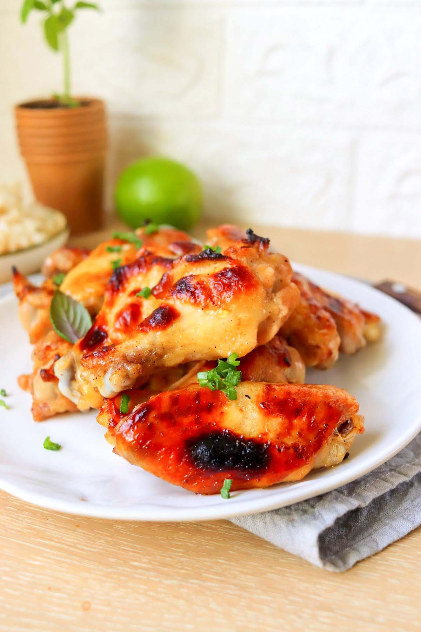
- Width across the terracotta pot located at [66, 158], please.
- 61 mm.
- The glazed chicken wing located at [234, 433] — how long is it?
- 99 mm.
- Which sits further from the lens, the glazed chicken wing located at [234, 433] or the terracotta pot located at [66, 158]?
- The terracotta pot.
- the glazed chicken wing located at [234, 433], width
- 40 mm.
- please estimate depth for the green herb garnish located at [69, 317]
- 457 mm.
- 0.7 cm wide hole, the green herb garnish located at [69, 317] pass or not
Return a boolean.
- False
